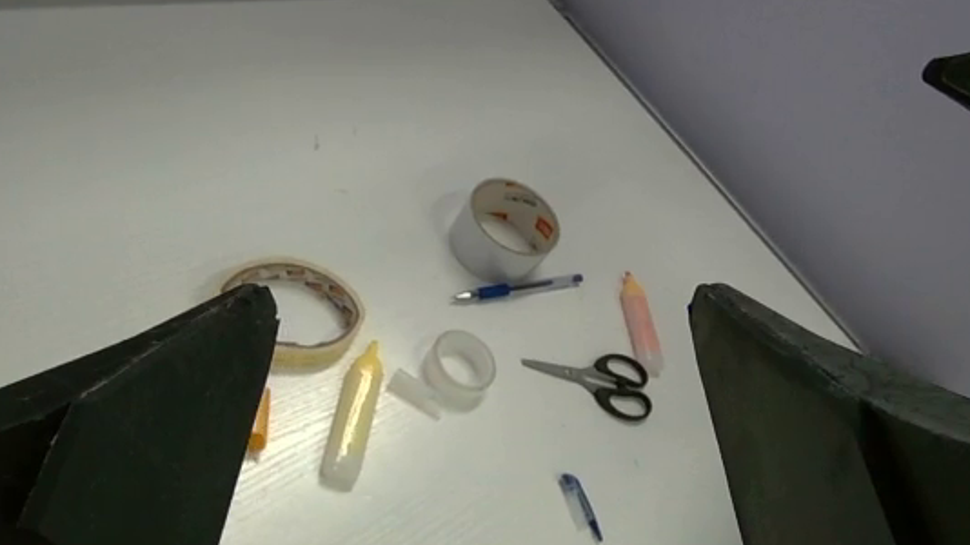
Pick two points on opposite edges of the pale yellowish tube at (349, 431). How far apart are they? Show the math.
Physical size ~ 10.0 cm
Edge pixels: (336, 487), (372, 342)
Size in pixels = sqrt((372 - 336)**2 + (487 - 342)**2) = 149 px
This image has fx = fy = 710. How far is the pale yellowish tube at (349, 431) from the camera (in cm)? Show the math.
Distance = focal length * physical size / size in pixels = 710 * 10.0 / 149 = 47.7 cm
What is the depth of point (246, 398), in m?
0.136
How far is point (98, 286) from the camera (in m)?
0.450
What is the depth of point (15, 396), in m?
0.087
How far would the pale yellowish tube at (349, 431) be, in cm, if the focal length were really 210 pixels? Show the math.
Distance = focal length * physical size / size in pixels = 210 * 10.0 / 149 = 14.1 cm
